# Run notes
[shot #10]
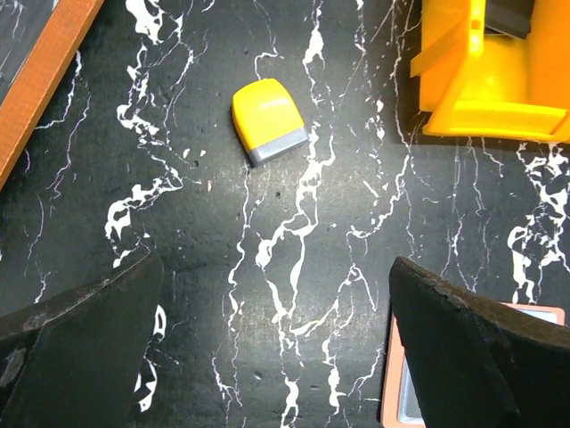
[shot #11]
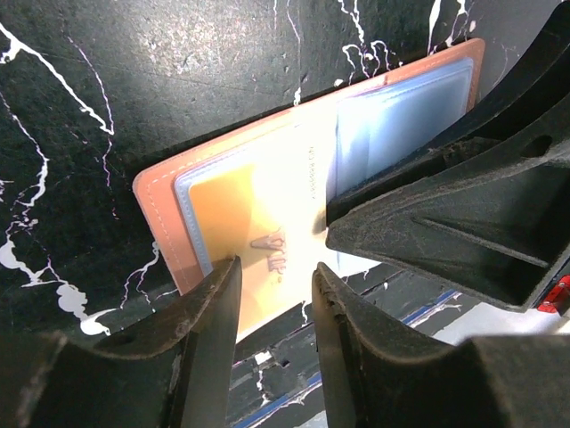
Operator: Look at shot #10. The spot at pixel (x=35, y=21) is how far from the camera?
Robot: 25.6 cm, roughly.
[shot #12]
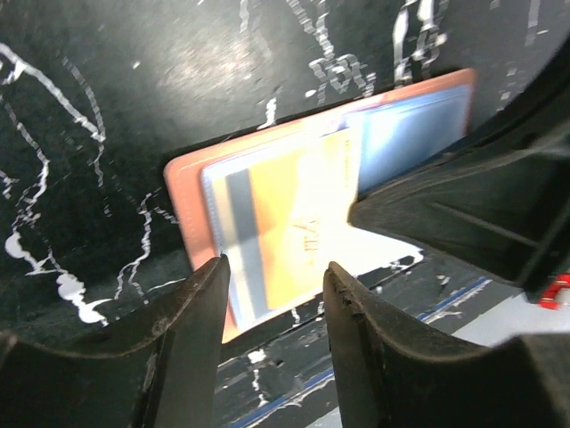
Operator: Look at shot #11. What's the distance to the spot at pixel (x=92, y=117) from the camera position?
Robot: The depth is 10.3 cm.
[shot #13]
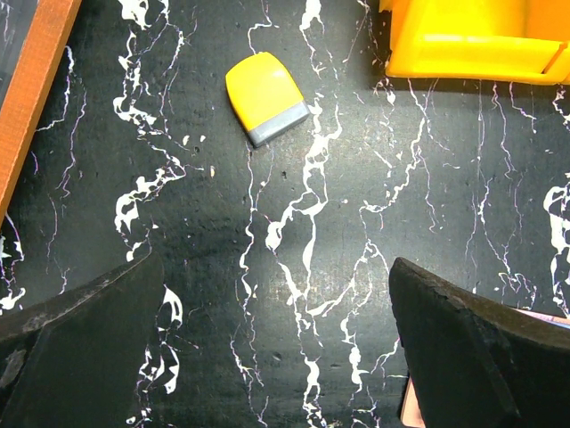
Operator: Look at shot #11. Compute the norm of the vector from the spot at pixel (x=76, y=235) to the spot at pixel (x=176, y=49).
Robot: The distance is about 6.4 cm.
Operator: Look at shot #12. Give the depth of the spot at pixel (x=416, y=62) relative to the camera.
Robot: 17.7 cm.
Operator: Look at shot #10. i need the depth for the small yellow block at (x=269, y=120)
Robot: Somewhere near 26.7 cm.
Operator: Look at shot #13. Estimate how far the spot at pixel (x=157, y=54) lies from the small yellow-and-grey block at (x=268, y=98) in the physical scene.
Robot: Roughly 8.6 cm.
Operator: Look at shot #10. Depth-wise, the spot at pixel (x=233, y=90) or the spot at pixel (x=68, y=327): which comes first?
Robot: It's the spot at pixel (x=68, y=327).
